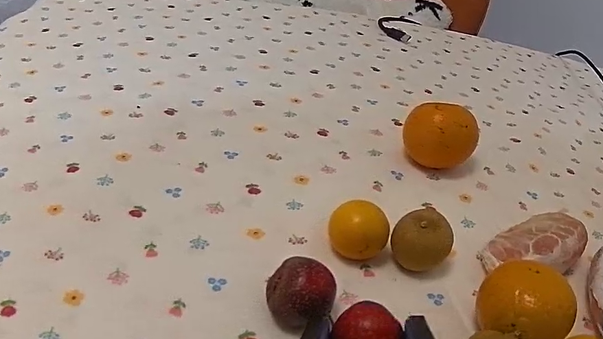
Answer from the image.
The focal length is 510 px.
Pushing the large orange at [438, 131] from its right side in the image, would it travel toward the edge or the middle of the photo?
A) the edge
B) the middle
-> B
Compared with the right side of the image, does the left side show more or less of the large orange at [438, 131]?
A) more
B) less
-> B
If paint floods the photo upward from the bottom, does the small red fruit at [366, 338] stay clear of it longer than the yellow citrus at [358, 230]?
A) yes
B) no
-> B
